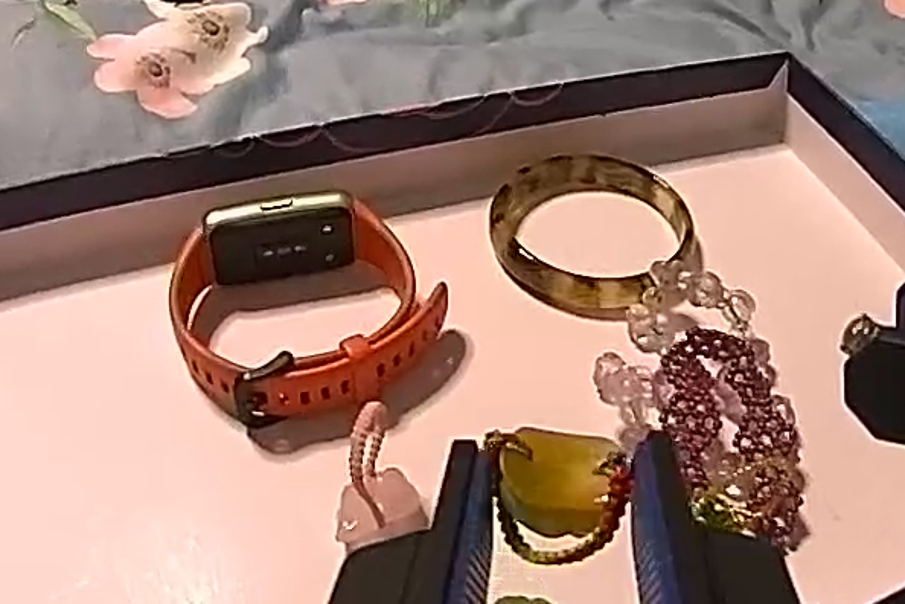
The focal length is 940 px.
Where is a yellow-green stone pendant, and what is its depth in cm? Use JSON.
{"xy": [555, 479], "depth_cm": 12.2}
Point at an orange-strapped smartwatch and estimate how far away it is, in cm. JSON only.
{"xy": [310, 232], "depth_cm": 25.3}
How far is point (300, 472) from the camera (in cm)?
21.5
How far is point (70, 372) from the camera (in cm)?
22.6
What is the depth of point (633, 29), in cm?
64.3
